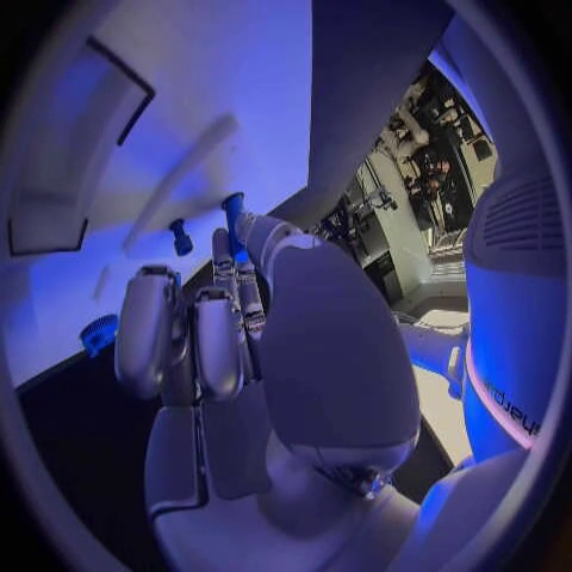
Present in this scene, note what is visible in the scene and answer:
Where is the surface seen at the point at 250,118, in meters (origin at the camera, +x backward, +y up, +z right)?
(-0.071, 0.077, -0.018)

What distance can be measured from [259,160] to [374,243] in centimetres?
162.6

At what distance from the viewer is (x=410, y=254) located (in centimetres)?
234.9

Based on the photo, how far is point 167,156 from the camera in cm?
5.8

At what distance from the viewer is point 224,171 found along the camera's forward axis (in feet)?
0.309

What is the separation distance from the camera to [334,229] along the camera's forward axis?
0.644 meters

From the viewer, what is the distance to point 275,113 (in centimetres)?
7.7

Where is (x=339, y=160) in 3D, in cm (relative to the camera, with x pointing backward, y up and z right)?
(-19.5, 14.5, 8.3)

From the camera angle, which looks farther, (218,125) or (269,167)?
(269,167)

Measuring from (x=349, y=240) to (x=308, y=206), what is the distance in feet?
1.191

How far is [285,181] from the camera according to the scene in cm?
16.9

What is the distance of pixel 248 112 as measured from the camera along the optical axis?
67mm

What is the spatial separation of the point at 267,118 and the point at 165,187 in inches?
2.75

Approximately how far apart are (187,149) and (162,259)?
10.2 cm

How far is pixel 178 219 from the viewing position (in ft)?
0.328

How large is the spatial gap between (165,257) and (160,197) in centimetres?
7.6

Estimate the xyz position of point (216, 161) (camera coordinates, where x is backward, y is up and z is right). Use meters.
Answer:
(-0.082, 0.061, -0.040)

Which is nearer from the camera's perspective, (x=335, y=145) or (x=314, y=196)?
(x=335, y=145)

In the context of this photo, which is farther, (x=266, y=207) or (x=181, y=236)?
(x=266, y=207)

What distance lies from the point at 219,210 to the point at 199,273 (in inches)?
6.71

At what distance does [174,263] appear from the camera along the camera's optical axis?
0.520 feet

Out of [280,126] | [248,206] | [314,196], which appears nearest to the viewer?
[280,126]

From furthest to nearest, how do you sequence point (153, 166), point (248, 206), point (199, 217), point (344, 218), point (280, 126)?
1. point (344, 218)
2. point (248, 206)
3. point (199, 217)
4. point (280, 126)
5. point (153, 166)
